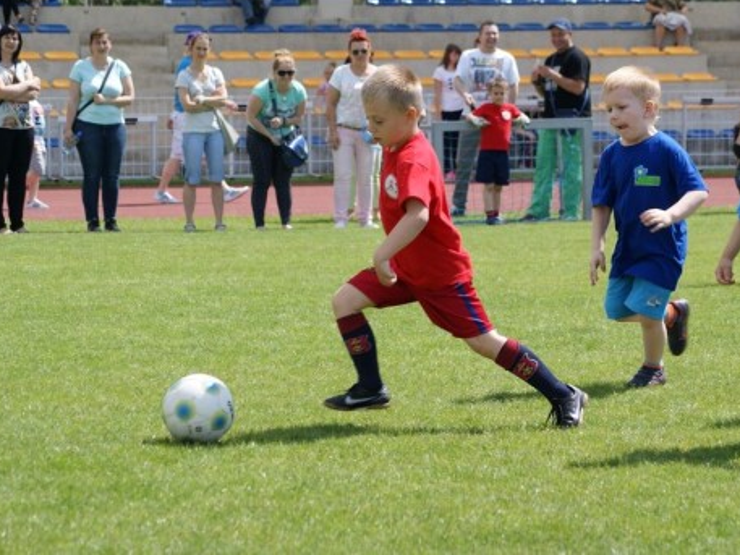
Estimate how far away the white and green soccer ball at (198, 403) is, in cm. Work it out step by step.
Edge pixels: (161, 408), (235, 408)
Real size ≈ 28.3 cm
Size in the image = 235 - 161 = 74 px
Focal length ≈ 1600 px
Depth = focal length × real size / size in the image = 1600 × 28.3 / 74 = 611.9 cm
